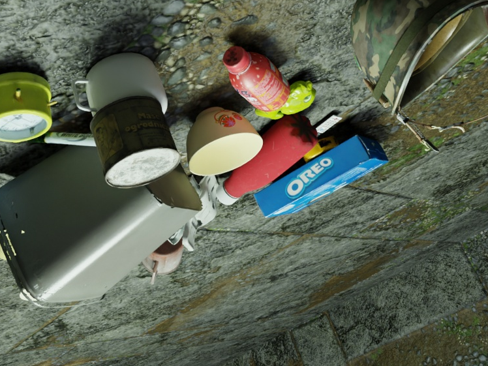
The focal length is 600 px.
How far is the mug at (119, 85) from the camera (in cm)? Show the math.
Edge pixels: (72, 82), (163, 84)
True size across the view ≈ 11.3 cm
Size in the image = √((163 − 72)² + (84 − 82)²) = 91 px
Depth = focal length × true size ÷ size in the image = 600 × 11.3 ÷ 91 = 74.5 cm
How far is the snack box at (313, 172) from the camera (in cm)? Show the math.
Edge pixels: (261, 211), (380, 144)
True size across the view ≈ 27.4 cm
Size in the image = √((380 − 261)² + (211 − 144)²) = 137 px
Depth = focal length × true size ÷ size in the image = 600 × 27.4 ÷ 137 = 120.0 cm
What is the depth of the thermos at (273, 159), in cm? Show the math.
Edge pixels: (219, 202), (309, 121)
True size across the view ≈ 21.5 cm
Size in the image = √((309 − 219)² + (202 − 121)²) = 121 px
Depth = focal length × true size ÷ size in the image = 600 × 21.5 ÷ 121 = 106.6 cm
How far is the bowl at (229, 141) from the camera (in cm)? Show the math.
Edge pixels: (186, 142), (263, 142)
True size across the view ≈ 11.6 cm
Size in the image = 263 − 186 = 77 px
Depth = focal length × true size ÷ size in the image = 600 × 11.6 ÷ 77 = 90.4 cm
